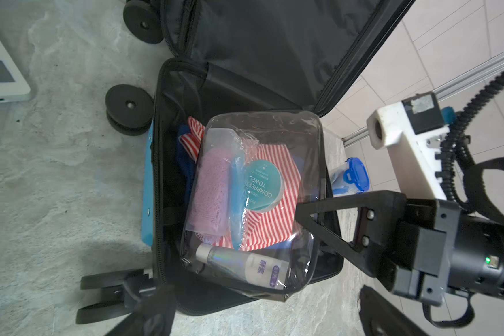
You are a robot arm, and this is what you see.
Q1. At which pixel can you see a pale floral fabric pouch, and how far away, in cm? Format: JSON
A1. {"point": null, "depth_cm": null}

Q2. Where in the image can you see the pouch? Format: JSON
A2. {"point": [248, 194]}

